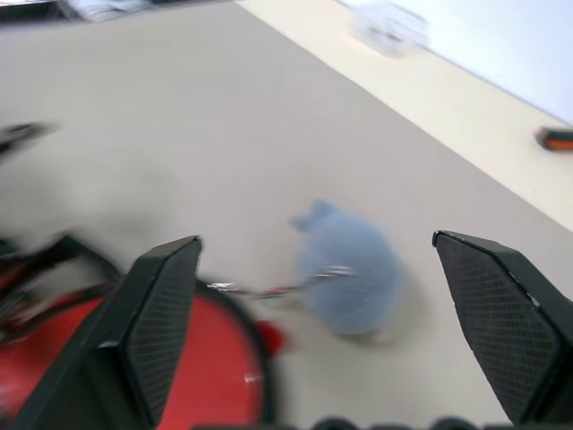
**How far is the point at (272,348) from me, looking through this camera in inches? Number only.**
8.7

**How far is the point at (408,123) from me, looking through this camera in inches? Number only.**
17.9

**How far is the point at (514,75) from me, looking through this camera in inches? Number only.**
20.5

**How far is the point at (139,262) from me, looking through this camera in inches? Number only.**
3.0

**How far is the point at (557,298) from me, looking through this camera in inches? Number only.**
2.5

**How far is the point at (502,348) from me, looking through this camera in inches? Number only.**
2.9

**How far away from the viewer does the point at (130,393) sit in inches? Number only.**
2.5

